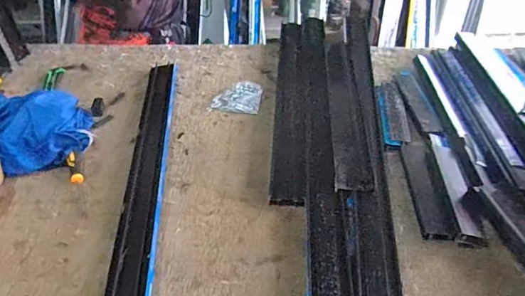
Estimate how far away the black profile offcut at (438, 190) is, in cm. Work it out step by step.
Edges: (431, 133), (462, 245)
True size ≈ 22.0 cm
Size in pixels = √((462 − 431)² + (245 − 133)²) = 116 px
Focal length ≈ 430 px
Depth = focal length × true size ÷ size in pixels = 430 × 22.0 ÷ 116 = 81.6 cm
